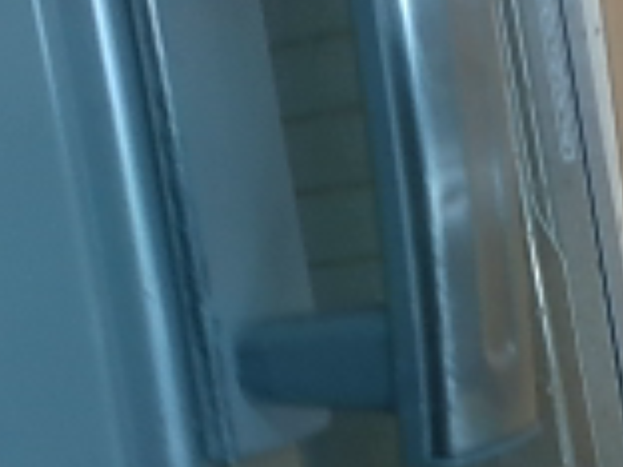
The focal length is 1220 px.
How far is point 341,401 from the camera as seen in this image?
0.562ft

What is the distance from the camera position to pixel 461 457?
0.15 m

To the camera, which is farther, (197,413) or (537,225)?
(537,225)

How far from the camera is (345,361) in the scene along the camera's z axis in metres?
0.17

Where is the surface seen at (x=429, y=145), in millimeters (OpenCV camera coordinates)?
(15, -11, 151)

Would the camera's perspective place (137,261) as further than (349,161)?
No

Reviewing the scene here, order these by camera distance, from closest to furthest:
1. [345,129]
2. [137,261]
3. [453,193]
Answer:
[453,193] < [137,261] < [345,129]

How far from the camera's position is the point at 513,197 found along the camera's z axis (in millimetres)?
161

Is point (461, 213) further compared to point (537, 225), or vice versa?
point (537, 225)

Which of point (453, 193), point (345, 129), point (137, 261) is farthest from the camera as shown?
point (345, 129)

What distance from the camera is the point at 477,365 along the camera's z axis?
6.14 inches

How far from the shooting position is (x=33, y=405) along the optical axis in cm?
19.1

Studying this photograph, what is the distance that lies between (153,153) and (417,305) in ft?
0.17

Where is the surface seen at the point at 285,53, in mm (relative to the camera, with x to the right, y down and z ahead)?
(-6, -42, 287)

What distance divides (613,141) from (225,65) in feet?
0.55

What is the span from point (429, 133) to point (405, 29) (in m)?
0.01

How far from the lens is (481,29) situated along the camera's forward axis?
15.7cm

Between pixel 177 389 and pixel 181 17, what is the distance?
0.06 metres

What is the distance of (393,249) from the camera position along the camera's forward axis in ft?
0.51

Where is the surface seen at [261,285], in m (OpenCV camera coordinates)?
(-0.008, 0.008, 0.189)

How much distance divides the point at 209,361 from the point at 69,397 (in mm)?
23

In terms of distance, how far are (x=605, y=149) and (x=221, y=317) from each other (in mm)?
175

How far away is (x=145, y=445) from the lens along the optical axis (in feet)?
0.60
